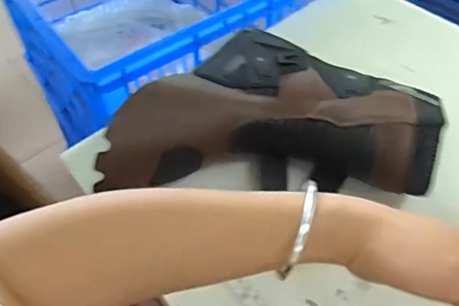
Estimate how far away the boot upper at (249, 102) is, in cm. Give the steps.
Edge pixels: (111, 117), (445, 122)
True size ~ 35.3 cm
Size in pixels = sqrt((445 - 111)**2 + (122 - 117)**2) = 334 px
Focal length ~ 480 px
Distance = focal length * true size / size in pixels = 480 * 35.3 / 334 = 50.7 cm
